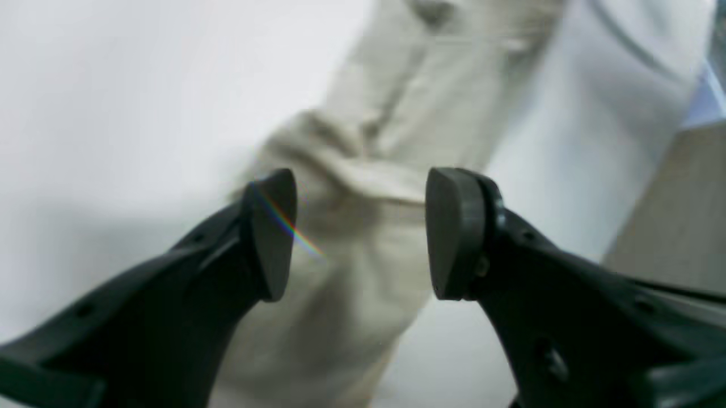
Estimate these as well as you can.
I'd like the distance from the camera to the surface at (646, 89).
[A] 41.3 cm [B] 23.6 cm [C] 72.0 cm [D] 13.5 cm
[B]
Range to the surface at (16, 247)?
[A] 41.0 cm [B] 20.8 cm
[B]
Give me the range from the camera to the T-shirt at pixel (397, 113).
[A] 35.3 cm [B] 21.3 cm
[B]
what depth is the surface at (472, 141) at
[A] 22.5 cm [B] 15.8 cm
[A]
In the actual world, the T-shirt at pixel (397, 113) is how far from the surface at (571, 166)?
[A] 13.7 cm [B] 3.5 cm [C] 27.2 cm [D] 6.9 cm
[A]
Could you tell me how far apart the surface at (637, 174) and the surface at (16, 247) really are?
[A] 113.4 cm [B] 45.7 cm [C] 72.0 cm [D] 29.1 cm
[B]
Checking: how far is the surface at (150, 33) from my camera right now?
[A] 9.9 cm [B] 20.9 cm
[B]
